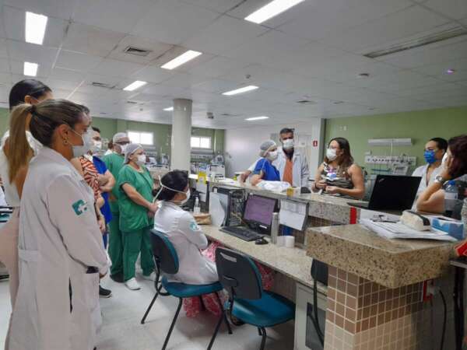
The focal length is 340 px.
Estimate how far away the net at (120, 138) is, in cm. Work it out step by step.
Endpoints: (112, 138), (128, 136)
Actual span ≈ 18.3 cm
Span in the image = √((128 − 112)² + (138 − 136)²) = 16 px
Distance = focal length × actual span ÷ span in the image = 340 × 18.3 ÷ 16 = 388.9 cm
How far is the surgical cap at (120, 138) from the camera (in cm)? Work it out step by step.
Endpoints: (112, 138), (128, 136)
Actual span ≈ 18.3 cm
Span in the image = √((128 − 112)² + (138 − 136)²) = 16 px
Distance = focal length × actual span ÷ span in the image = 340 × 18.3 ÷ 16 = 388.9 cm
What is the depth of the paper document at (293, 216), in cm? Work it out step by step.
Endpoints: (293, 200), (293, 229)
Actual span ≈ 23.5 cm
Span in the image = 229 − 200 = 29 px
Distance = focal length × actual span ÷ span in the image = 340 × 23.5 ÷ 29 = 275.5 cm
